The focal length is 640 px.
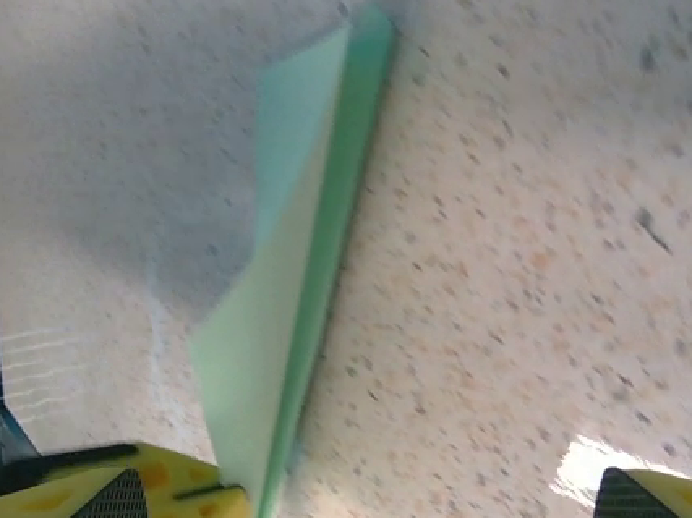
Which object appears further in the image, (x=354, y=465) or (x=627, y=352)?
(x=354, y=465)

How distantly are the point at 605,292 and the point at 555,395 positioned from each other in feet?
0.096

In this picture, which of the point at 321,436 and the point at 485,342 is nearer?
the point at 485,342

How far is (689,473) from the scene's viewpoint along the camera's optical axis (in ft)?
0.409

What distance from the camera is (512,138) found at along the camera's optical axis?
5.85 inches

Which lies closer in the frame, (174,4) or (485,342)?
(485,342)

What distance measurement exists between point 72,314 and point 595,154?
0.421 meters

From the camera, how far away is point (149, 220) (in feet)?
1.074

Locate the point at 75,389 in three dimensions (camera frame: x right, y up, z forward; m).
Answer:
(-0.204, -0.099, 0.482)

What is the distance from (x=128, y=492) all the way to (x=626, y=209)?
106 mm

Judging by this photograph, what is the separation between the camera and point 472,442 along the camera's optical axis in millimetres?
170

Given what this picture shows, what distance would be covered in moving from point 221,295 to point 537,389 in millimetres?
159

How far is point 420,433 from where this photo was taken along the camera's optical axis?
18.6 centimetres

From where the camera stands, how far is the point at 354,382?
209mm

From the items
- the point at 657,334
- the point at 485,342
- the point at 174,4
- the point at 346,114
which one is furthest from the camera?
the point at 174,4

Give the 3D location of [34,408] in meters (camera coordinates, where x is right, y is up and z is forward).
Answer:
(-0.295, -0.143, 0.605)

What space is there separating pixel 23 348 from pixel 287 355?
48.1 cm

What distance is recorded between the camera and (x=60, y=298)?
48.3 centimetres

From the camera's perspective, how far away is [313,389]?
0.227 meters

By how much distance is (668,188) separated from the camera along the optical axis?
12.2cm

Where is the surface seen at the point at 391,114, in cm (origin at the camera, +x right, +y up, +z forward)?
(1.3, 4.1, 18.0)

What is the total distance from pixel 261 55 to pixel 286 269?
0.077 metres

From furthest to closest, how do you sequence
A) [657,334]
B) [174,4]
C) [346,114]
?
1. [174,4]
2. [346,114]
3. [657,334]
